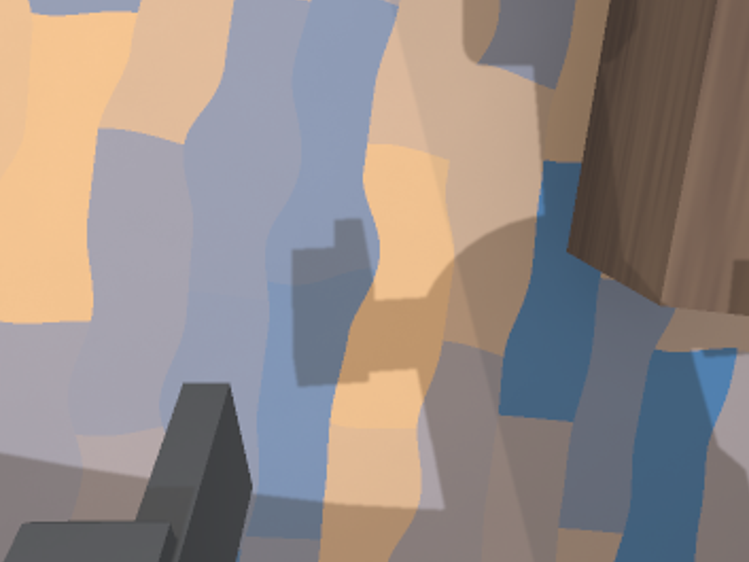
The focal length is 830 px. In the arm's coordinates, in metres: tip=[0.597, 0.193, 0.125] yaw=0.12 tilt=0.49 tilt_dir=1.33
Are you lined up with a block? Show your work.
Block: pixel (747, 54)
Going straight down, the gripper lands at: (415, 273)
Error right in the image ≈ 0.059 m
Error up in the image ≈ 0.054 m
Image right, in the arm's axes = (cos(yaw), sin(yaw)) = (cos(0.12), sin(0.12)) = (0.993, 0.120)
Image up, in the arm's axes = (-sin(yaw), cos(yaw)) = (-0.120, 0.993)
Move = error right · image right + error up · image up = 0.059 · (0.993, 0.120) + 0.054 · (-0.120, 0.993) = (0.052, 0.061) m
New position = tip + move = (0.597, 0.193) + (0.052, 0.061) = (0.649, 0.254) m
Distance to move = √(0.052² + 0.061²) = 0.080 m
Lined up (within 0.02 m)? 0.080 ≥ 0.02, so no
